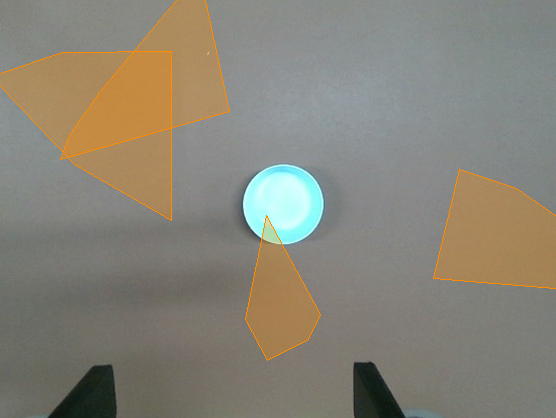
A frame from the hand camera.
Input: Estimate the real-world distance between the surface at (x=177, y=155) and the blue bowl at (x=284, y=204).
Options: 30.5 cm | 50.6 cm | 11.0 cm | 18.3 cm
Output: 18.3 cm
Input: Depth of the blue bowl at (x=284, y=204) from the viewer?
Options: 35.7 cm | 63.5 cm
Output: 63.5 cm
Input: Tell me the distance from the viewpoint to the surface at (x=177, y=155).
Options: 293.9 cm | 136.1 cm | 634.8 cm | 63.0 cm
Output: 63.0 cm
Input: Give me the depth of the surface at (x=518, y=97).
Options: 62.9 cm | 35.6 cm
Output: 62.9 cm
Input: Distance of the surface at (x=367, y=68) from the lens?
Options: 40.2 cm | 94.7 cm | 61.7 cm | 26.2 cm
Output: 61.7 cm
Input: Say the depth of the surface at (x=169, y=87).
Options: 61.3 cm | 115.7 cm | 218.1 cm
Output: 61.3 cm
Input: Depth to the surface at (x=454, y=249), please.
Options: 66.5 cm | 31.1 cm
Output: 66.5 cm
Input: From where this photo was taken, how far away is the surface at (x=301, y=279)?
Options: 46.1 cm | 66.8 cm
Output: 66.8 cm
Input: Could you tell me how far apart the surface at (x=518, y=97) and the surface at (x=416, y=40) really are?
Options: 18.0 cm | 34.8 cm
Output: 18.0 cm
